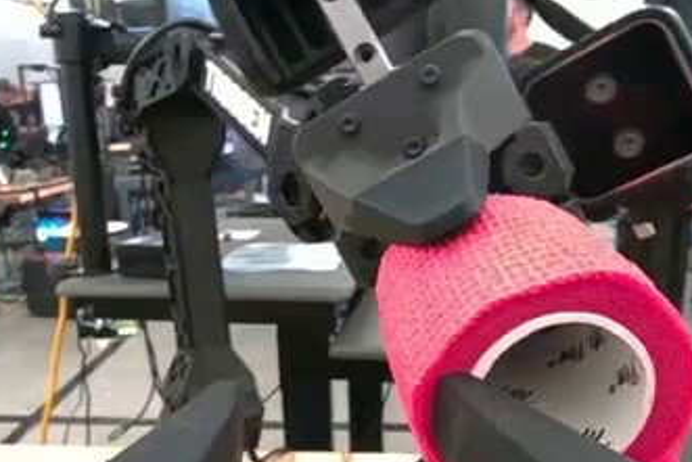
> I want to know the distance between the gripper fingertips and the red bandage roll at [527, 314].
Approx. 3.2 centimeters.
